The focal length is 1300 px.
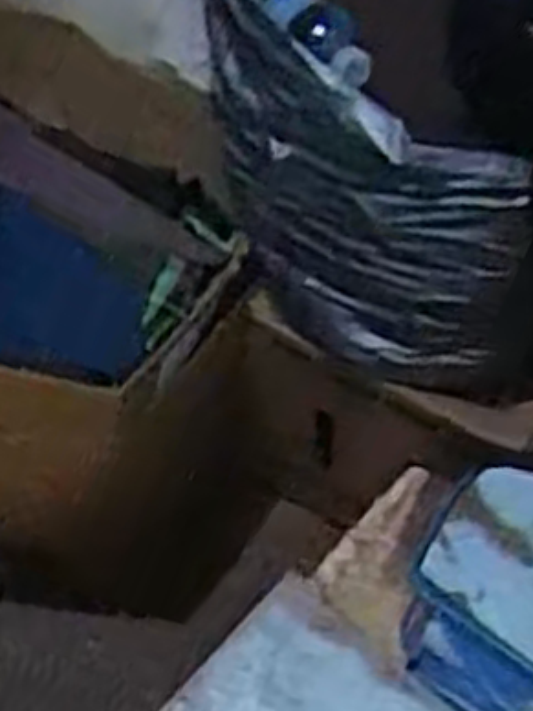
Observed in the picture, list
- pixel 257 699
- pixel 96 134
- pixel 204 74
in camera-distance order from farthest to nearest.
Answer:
1. pixel 96 134
2. pixel 204 74
3. pixel 257 699

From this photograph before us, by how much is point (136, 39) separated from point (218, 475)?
503 mm

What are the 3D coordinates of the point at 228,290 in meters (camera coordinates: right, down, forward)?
(-0.042, -0.068, 1.386)

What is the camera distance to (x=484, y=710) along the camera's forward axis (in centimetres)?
40.1

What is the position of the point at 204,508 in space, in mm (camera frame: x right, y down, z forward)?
(-75, 184, 1555)

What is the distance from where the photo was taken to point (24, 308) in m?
1.55

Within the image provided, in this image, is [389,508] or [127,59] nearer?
[389,508]

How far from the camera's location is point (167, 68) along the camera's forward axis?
144.4 centimetres

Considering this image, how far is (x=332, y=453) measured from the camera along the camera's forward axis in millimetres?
1456

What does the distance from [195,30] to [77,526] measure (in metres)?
0.63

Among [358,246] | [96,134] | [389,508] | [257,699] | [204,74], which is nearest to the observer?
[257,699]

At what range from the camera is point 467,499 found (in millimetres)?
423

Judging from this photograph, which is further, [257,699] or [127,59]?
[127,59]

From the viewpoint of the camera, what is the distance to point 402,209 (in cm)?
119.1

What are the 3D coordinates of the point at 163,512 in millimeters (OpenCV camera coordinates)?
(-125, 192, 1576)

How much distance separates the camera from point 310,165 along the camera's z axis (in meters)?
1.22

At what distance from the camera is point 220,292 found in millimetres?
1392

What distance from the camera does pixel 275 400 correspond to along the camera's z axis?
4.738 ft

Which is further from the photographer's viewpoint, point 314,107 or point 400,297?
point 400,297

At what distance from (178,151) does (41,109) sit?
0.767 feet

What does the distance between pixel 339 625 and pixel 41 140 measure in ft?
4.42

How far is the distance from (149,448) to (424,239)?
1.604 ft

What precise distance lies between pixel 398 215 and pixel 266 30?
7.94 inches
